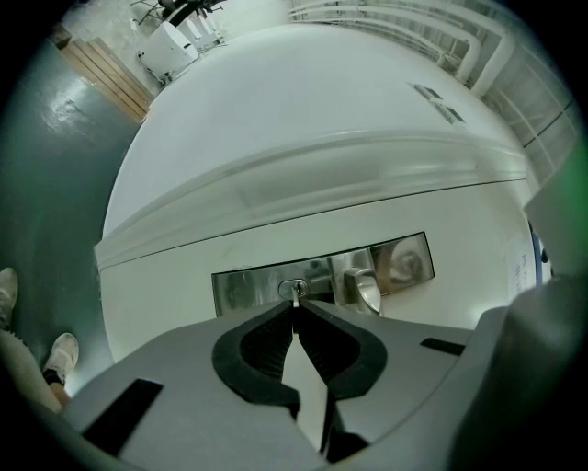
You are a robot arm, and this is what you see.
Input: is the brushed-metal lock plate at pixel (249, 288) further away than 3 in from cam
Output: yes
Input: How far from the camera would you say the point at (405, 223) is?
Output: approx. 7 in
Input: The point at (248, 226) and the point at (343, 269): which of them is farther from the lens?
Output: the point at (248, 226)
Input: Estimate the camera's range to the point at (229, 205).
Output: approx. 8 in
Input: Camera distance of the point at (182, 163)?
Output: approx. 10 in
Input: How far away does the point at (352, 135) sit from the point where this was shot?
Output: approx. 7 in
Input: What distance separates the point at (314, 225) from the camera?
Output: approx. 7 in
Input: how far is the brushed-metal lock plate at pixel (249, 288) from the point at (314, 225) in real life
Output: approx. 5 in
